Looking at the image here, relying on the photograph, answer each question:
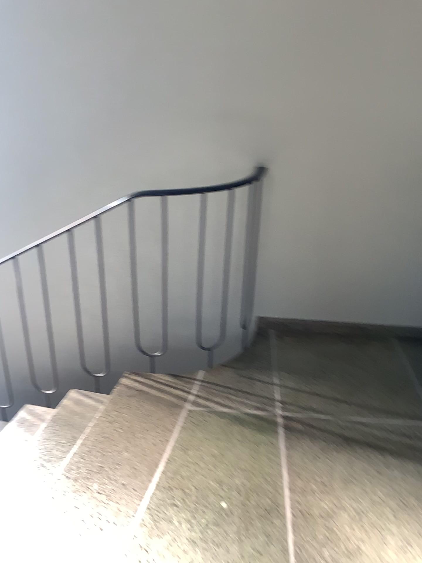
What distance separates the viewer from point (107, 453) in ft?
6.04

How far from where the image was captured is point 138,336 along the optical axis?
9.16 ft

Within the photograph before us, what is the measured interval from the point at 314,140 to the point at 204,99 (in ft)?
1.82

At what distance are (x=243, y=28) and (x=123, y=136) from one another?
0.74 m

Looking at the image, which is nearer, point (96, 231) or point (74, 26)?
point (74, 26)

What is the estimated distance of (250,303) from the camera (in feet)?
8.63

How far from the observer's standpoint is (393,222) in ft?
7.75

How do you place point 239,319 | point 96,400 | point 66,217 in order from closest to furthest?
point 96,400
point 66,217
point 239,319

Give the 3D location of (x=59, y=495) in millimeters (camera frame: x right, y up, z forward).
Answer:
(-546, -769, 1677)

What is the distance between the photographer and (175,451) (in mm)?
1862

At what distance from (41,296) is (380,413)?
191 cm

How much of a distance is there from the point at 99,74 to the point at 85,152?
0.37 meters

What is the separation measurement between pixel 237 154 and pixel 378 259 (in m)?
0.92

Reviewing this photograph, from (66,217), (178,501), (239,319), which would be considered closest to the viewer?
(178,501)

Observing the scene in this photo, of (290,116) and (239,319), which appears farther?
(239,319)

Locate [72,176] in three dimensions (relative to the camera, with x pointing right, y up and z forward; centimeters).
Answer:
(-71, 53, 240)

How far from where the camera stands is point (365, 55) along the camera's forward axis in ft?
6.73

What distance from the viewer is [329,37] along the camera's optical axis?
2.03 m

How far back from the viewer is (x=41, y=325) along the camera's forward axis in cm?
284

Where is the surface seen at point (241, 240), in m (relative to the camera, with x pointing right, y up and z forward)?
(0.16, 0.21, 2.48)

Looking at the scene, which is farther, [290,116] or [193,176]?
[193,176]

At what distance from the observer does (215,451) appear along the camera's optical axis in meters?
1.87

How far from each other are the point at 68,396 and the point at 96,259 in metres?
0.74
